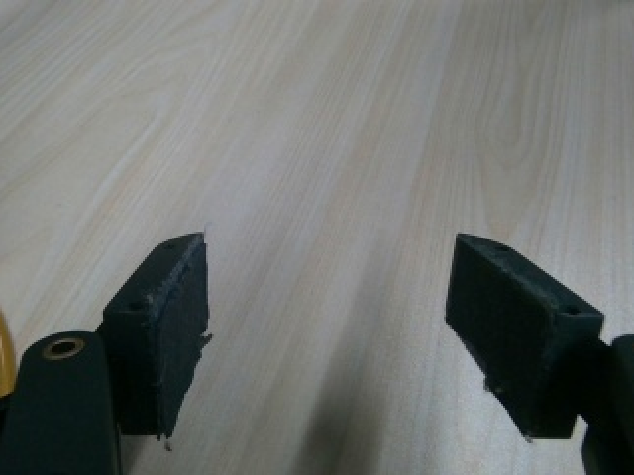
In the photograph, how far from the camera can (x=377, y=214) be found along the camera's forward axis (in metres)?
0.17

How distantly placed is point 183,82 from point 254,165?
0.07 metres

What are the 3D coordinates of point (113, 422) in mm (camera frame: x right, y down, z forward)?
(-26, 24, 54)

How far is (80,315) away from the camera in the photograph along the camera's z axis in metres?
0.15

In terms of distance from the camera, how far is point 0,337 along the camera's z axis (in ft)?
0.45

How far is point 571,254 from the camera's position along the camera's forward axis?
0.17 meters

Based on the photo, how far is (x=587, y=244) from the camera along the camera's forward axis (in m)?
0.17

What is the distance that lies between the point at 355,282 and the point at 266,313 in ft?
0.11

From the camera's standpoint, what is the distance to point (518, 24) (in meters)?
0.25

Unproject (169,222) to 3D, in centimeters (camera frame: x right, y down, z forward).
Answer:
(-5.9, -0.6, 16.9)

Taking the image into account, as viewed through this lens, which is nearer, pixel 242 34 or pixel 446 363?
pixel 446 363

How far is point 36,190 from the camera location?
175 millimetres

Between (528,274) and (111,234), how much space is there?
0.15 m

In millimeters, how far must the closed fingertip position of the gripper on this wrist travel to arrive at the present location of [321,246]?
52

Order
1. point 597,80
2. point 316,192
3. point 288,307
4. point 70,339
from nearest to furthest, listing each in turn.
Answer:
point 70,339
point 288,307
point 316,192
point 597,80

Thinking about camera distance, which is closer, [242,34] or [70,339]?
[70,339]

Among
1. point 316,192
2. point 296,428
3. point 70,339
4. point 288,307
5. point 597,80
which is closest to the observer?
point 70,339

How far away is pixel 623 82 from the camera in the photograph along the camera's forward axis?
22.6 centimetres

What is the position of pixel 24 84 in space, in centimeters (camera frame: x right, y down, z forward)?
(-15.1, -7.9, 21.2)

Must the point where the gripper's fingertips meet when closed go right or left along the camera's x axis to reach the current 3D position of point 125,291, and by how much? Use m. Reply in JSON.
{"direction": "left", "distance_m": 0.037}

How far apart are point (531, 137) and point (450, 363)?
0.12 metres

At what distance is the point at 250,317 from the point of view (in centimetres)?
14.9

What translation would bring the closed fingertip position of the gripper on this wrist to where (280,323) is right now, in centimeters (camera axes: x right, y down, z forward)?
(-1.6, 2.2, 3.4)

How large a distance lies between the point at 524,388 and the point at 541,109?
0.18 metres

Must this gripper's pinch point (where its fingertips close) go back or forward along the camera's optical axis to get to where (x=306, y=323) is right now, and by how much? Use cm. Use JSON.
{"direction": "forward", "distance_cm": 3.5}

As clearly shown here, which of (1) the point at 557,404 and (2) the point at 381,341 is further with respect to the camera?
(2) the point at 381,341

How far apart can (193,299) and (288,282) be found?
6.9cm
